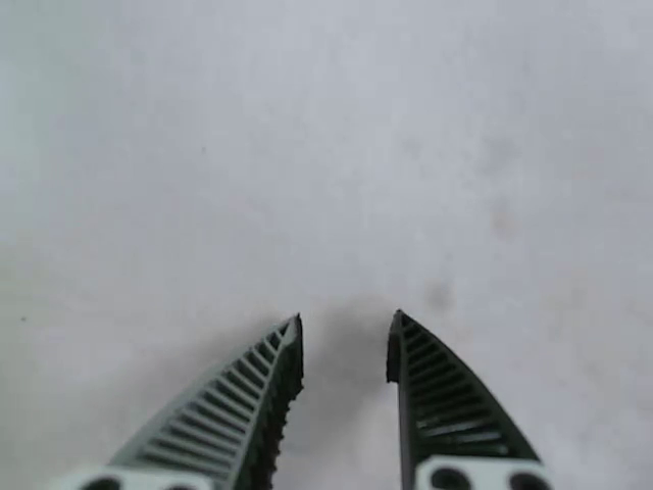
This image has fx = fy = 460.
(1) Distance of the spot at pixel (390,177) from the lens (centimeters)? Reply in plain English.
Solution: The camera is separated from the spot at pixel (390,177) by 12.9 centimeters.
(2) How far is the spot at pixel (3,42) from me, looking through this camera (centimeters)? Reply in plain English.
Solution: Relative to the camera, the spot at pixel (3,42) sits at a depth of 12.9 centimeters.
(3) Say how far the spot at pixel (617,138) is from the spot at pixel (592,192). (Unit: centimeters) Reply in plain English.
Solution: The distance of the spot at pixel (617,138) from the spot at pixel (592,192) is about 1.6 centimeters.
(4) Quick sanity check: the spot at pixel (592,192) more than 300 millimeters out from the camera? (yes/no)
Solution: no
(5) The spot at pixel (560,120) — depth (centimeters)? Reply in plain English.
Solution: The depth of the spot at pixel (560,120) is 12.8 centimeters.
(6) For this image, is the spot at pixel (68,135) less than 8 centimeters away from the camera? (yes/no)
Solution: no
